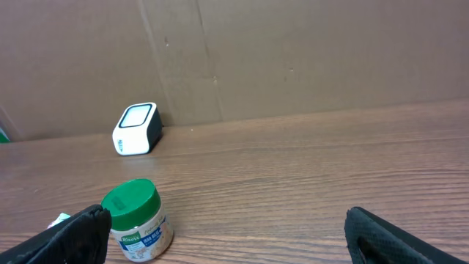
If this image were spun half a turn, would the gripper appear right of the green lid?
No

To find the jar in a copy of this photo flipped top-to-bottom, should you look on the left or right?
Left

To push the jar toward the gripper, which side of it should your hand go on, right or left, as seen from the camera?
Left

